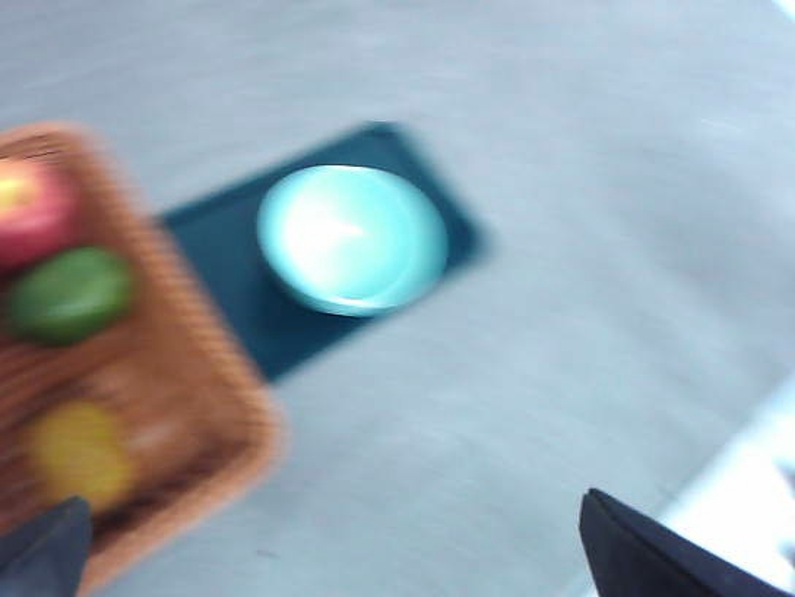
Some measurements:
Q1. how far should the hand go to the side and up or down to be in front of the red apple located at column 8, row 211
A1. Left: 0.206 metres / up: 0.008 metres

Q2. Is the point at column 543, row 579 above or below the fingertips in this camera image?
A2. Below

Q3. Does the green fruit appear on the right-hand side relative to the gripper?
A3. No

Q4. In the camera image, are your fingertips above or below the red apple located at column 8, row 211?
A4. Below

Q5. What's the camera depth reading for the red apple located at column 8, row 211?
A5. 0.413 metres

